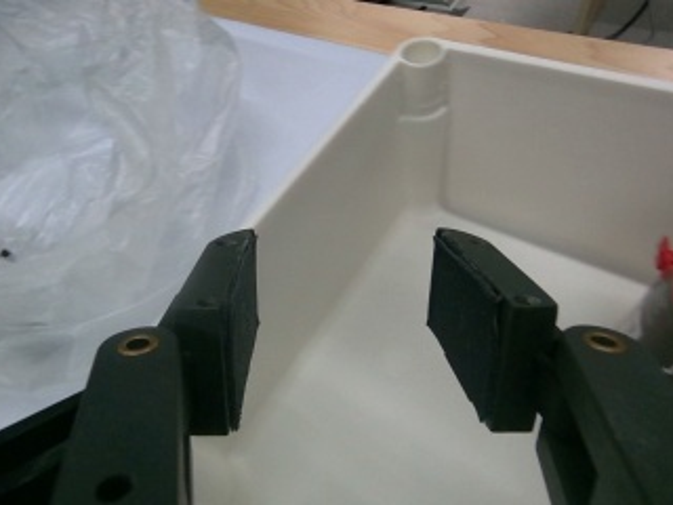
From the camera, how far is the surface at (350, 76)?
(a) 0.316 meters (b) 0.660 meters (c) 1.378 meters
(a)

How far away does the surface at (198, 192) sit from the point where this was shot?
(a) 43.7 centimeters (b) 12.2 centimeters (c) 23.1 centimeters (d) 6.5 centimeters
(c)

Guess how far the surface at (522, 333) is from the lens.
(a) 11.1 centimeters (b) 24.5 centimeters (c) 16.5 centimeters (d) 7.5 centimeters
(d)

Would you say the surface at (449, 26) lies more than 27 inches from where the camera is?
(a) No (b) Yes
(a)

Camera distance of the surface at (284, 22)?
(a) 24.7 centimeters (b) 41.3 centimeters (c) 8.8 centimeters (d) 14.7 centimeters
(b)

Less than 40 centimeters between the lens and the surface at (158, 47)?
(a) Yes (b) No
(a)

